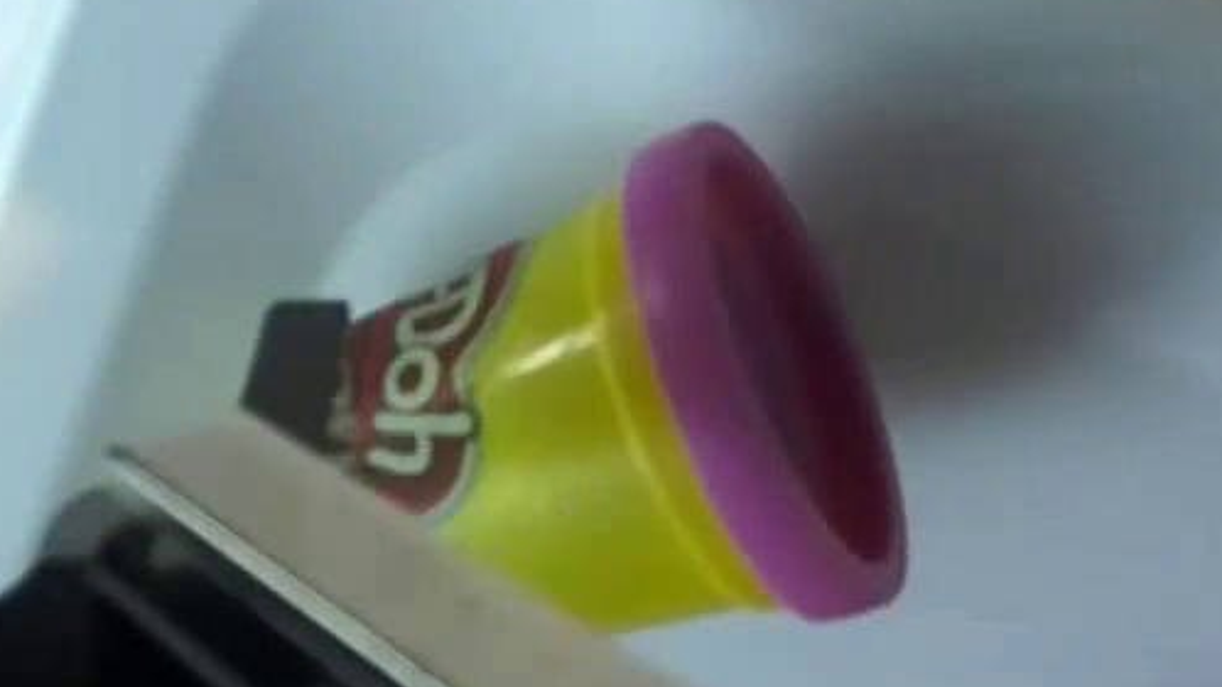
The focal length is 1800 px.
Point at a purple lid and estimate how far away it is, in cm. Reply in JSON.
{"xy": [744, 374], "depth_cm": 16.0}
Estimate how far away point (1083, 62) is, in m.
0.185
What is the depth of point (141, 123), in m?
0.201
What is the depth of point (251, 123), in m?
0.200
